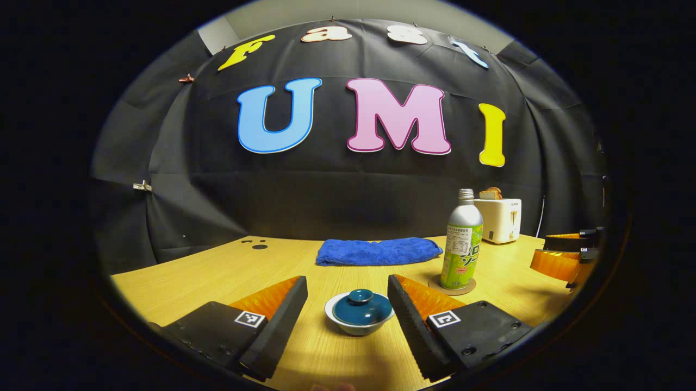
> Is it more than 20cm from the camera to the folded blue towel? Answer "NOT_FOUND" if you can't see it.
yes
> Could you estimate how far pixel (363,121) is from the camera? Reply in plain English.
Close to 51cm.
